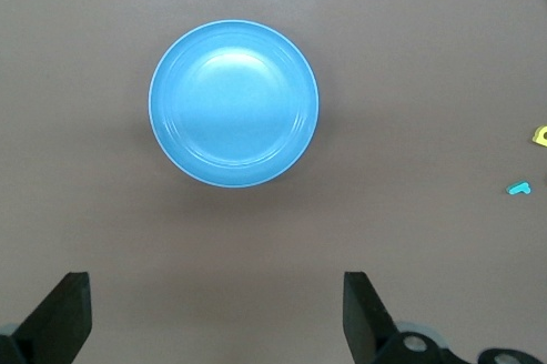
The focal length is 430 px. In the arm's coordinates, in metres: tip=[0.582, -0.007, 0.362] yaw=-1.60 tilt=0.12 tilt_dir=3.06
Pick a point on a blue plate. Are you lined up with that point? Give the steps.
Blue plate: pixel (233, 103)
Where the gripper would land: (238, 110)
Offset right in the picture ≈ -0.005 m
Offset up in the picture ≈ 0.008 m
Picture right, in the arm's axes = (cos(yaw), sin(yaw)) = (cos(-1.60), sin(-1.60)) = (-0.029, -1.000)
Picture up, in the arm's axes = (-sin(yaw), cos(yaw)) = (1.000, -0.029)
Move = offset right × picture right + offset up × picture up = -0.005 × (-0.029, -1.000) + 0.008 × (1.000, -0.029) = (0.008, 0.005) m
Goal = tip + move = (0.582, -0.007) + (0.008, 0.005) = (0.590, -0.002) m
Length of the move = √(0.008² + 0.005²) = 0.009 m
Lined up (within 0.02 m)? 0.009 < 0.02, so yes
